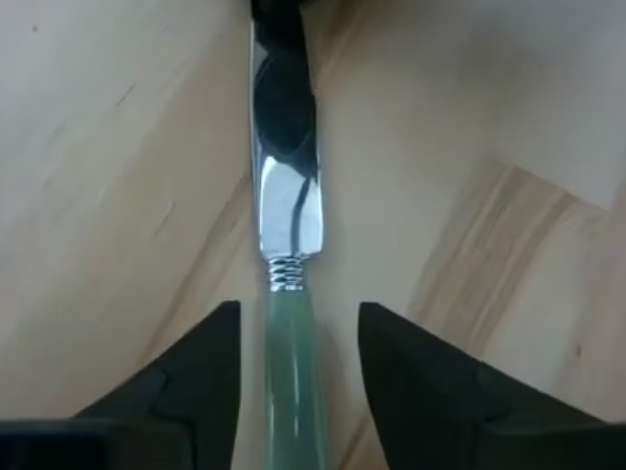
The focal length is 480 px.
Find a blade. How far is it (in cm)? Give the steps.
Pixel: (285, 154)
Edge pixels: (252, 137), (315, 133)
Apparent size = √((315 - 252)² + (137 - 133)²) = 63 px
True size ≈ 1.8 cm
Distance = focal length · true size / apparent size = 480 · 1.8 / 63 = 13.7 cm
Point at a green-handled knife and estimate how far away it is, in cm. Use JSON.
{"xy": [288, 195], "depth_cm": 13.2}
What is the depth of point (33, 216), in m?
0.13
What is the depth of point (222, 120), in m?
0.14
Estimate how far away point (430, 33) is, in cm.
15.6
